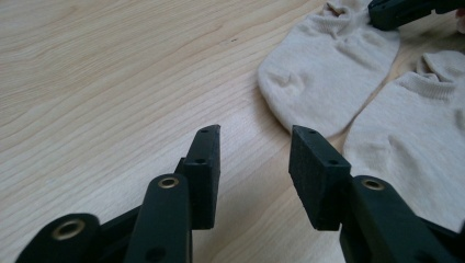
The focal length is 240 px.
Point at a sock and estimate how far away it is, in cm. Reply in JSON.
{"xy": [324, 70], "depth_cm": 18.2}
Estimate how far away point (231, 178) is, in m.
0.14
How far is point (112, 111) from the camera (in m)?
0.16
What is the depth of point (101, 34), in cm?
19.5
